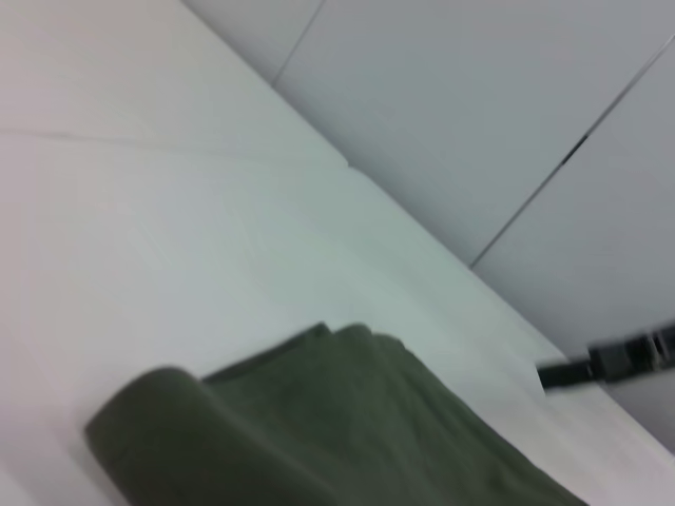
How far does the shirt seen at 317,432 lie from the point of view of this shot?
=> 295 mm
What is the true 3D distance from the shirt seen at 317,432 to the point at 188,489?
=> 72 mm
Depth of the point at 76,448 from the viewer?
=> 257 mm
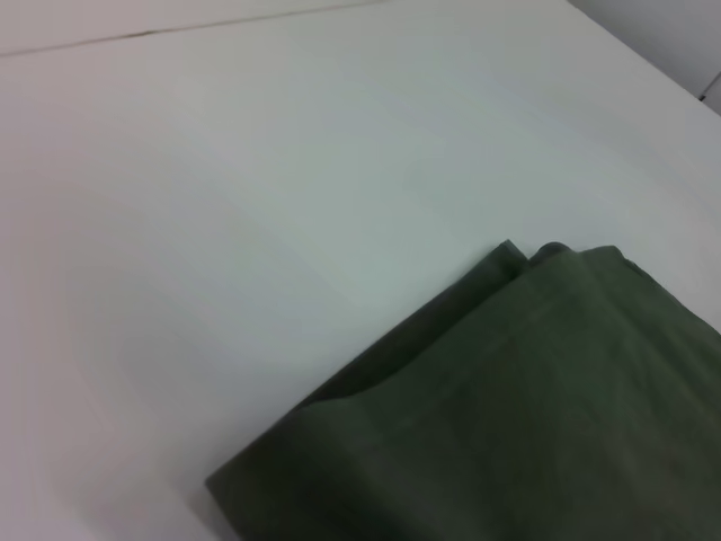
How far does the shirt seen at 530,417 lie from the point of view of this shot?
=> 239 mm
What is the true 3D distance from the point at 655,185 to the shirt seen at 530,417?
=> 311 mm
Depth of the point at 80,466 from the viewer?
=> 208 mm
